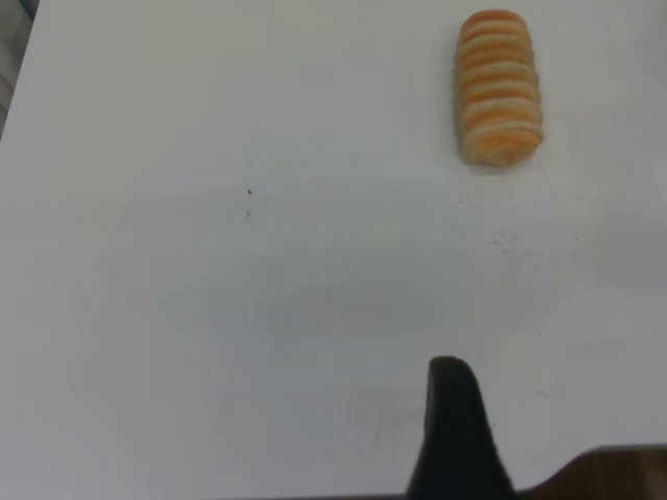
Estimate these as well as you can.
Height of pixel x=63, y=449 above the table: 0.0 inches
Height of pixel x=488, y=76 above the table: 1.4 inches
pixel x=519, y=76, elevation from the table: 1.4 inches
